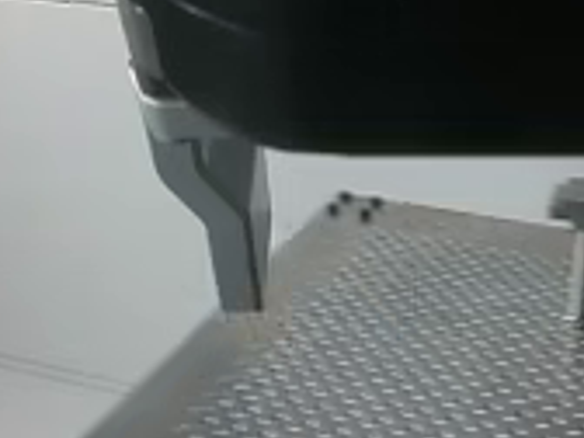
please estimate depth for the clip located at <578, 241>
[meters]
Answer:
~0.72 metres
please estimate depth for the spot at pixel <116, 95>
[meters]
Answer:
~1.62 metres
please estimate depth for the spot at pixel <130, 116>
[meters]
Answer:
~1.62 metres
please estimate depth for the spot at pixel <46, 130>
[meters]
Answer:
~1.70 metres
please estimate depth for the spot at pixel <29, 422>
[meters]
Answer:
~1.84 metres
